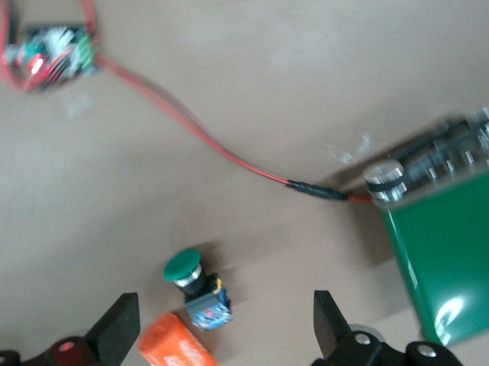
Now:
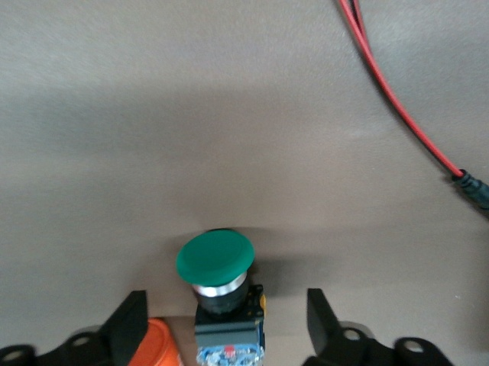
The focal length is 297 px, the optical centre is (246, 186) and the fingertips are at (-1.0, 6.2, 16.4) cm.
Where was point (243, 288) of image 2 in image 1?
[202, 276]
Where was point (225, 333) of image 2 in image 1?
[200, 303]
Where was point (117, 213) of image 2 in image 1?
[127, 260]
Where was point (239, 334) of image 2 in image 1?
[208, 301]
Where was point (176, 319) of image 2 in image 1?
[180, 309]
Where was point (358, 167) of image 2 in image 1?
[238, 195]
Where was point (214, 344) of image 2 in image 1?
[197, 311]
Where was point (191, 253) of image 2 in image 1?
[169, 267]
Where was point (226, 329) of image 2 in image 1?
[200, 300]
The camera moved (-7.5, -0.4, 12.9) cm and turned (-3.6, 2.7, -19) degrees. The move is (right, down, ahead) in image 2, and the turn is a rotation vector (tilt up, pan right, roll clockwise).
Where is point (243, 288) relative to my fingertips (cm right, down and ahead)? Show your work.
Same point in image 1: (202, 276)
Lens distortion: small
Without the rotation = (202, 276) rotated by (3.6, -2.7, 19) degrees = (165, 236)
Shift in x = 165 - 243 = -78 px
Pixels from centre = 165 - 246 = -81 px
Depth = (focal length * move right - pixels from centre * move ahead) / shift = (297 * (-7.5) - (-81) * 12.9) / (-78) = (-2227.5 - (-1044.9)) / (-78) = -1182.6 / (-78) = 15.2 cm
Right of the camera = (x - centre x) * depth / focal length = (243 - 246) * 15.2 / 297 = -0.2 cm
Down from the camera = (y - centre y) * depth / focal length = (288 - 186) * 15.2 / 297 = 5.2 cm
From the fingertips = (right, down, depth) - fingertips = (-0.2, 5.2, 15.2) - (-1.0, 6.2, 16.4) = (0.8, -1.0, -1.2) cm
Would closing now pinch that exact spot? maybe
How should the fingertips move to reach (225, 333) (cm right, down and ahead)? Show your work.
Same point in image 1: (200, 303)
Lens distortion: small
Without the rotation = (200, 303) rotated by (3.6, -2.7, 19) degrees = (155, 260)
Shift in y = 260 - 333 = -73 px
Pixels from centre = 260 - 186 = 74 px
Depth = (focal length * move down - pixels from centre * move ahead) / shift = (297 * (-0.4) - 74 * 12.9) / (-73) = (-118.8 - 954.6) / (-73) = -1073.4 / (-73) = 14.7 cm
Right of the camera = (x - centre x) * depth / focal length = (225 - 246) * 14.7 / 297 = -1.0 cm
Down from the camera = (y - centre y) * depth / focal length = (333 - 186) * 14.7 / 297 = 7.3 cm
From the fingertips = (right, down, depth) - fingertips = (-1.0, 7.3, 14.7) - (-1.0, 6.2, 16.4) = (0.0, 1.1, -1.7) cm
Would closing now pinch that exact spot? yes
